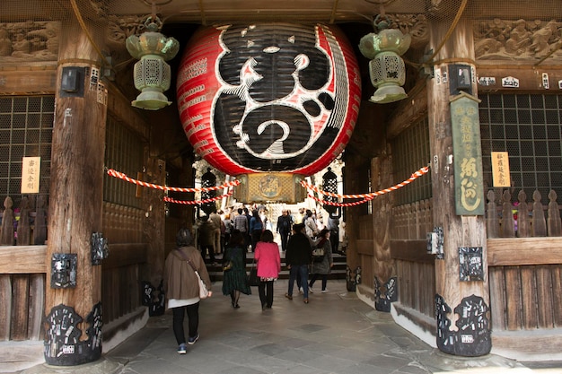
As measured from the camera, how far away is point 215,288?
13.4 meters

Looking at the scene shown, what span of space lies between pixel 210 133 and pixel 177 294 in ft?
7.59

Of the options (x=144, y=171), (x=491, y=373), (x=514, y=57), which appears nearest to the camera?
(x=491, y=373)

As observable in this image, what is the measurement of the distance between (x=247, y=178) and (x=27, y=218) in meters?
2.95

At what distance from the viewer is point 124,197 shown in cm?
768

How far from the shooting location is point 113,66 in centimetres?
614

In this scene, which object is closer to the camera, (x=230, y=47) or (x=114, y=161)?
(x=230, y=47)

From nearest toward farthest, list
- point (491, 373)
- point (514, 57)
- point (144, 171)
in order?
point (491, 373) < point (514, 57) < point (144, 171)

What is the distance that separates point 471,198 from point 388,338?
9.39ft

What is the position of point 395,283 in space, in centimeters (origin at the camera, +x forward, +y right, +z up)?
(853, 222, -188)

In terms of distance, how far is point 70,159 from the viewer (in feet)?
18.6

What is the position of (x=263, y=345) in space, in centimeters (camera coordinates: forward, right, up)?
(676, -27, -244)

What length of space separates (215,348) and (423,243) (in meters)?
3.59

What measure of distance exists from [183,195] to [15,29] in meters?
5.88

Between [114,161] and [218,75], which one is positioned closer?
[218,75]

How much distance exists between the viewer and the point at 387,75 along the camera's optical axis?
5.29 metres

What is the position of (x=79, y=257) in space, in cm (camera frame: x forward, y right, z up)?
(555, -255, -90)

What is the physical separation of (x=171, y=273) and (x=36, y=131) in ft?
9.05

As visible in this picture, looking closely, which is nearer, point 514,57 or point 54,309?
point 54,309

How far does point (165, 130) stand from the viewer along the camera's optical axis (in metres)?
9.12

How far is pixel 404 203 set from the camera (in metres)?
8.27

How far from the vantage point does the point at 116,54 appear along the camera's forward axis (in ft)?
21.1

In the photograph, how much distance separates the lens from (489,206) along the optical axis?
610 centimetres
